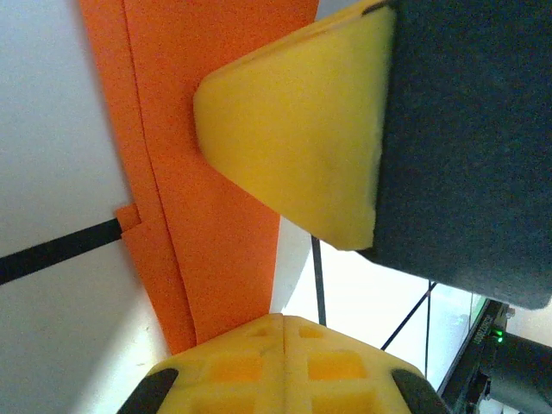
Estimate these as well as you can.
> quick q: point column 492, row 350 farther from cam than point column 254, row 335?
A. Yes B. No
A
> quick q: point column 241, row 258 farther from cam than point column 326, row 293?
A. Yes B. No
B
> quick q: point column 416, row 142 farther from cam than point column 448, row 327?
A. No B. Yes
A
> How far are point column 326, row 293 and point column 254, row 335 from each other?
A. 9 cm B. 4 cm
B
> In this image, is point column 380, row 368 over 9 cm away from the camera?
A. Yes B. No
B
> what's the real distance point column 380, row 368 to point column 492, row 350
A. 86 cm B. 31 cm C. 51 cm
B
